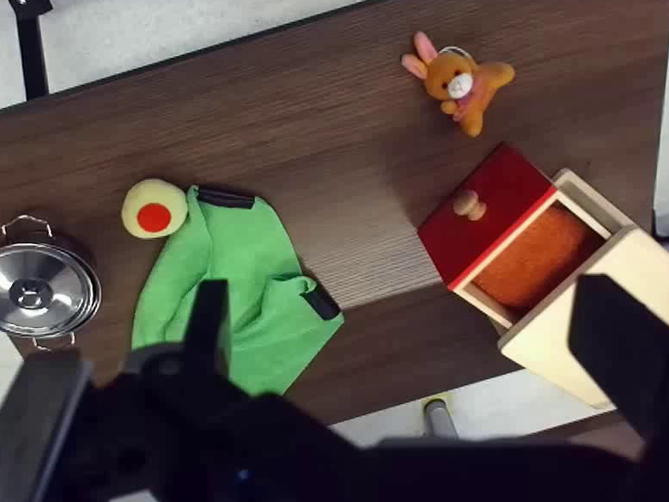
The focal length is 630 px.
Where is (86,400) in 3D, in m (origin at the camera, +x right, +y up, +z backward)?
(-0.042, -0.025, -0.104)

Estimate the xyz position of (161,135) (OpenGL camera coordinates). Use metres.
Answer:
(-0.140, 0.094, -0.501)

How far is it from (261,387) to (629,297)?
0.570 m

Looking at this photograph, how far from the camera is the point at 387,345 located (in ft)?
2.254

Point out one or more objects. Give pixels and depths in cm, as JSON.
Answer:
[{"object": "orange toy rabbit", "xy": [465, 85], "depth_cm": 48.9}, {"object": "green towel", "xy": [252, 259], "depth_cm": 58.1}]

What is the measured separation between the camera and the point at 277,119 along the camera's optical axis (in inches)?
20.22

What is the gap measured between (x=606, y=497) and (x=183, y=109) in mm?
458

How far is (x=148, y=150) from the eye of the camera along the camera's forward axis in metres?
0.507

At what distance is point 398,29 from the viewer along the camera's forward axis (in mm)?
491

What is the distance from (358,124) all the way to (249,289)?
18.8 cm

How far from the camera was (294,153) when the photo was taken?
534mm

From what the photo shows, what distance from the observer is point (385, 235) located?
60.2 cm

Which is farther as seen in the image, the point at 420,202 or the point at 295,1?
the point at 295,1

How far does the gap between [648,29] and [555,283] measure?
22.7 centimetres

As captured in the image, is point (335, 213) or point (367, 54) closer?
point (367, 54)

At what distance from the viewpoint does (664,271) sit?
54.4 cm

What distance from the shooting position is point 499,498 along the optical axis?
87 mm

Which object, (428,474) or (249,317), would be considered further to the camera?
(249,317)
